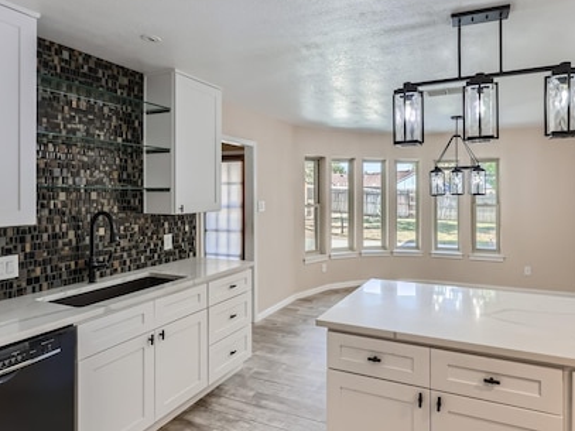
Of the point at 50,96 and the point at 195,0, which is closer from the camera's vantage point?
the point at 195,0

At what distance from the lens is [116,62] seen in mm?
2824

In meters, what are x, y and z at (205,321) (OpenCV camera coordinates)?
(-0.58, 0.76, 2.87)

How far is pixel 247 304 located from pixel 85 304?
1240mm

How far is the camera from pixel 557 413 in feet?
4.48

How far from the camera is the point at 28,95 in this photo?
211 centimetres

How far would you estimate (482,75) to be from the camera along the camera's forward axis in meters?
1.49

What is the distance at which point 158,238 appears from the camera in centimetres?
330

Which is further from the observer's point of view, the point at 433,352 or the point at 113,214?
the point at 113,214

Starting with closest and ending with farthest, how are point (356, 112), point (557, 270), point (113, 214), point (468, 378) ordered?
point (468, 378) → point (113, 214) → point (356, 112) → point (557, 270)

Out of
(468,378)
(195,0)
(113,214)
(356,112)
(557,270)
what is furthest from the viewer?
(557,270)

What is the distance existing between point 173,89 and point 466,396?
2.76m

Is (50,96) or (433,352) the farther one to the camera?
(50,96)

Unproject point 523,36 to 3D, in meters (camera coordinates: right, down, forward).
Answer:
(1.42, -1.08, 2.00)

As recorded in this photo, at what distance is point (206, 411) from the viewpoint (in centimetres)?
283

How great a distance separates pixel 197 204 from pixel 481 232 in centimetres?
443

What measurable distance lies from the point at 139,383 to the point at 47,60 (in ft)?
6.76

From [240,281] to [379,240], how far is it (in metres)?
3.49

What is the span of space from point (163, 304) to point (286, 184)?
9.52 ft

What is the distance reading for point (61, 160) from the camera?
8.43ft

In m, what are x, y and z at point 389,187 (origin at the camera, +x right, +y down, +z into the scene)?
(1.71, -0.48, 5.95)

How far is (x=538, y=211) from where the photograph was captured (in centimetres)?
501

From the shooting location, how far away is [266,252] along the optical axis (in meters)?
4.77
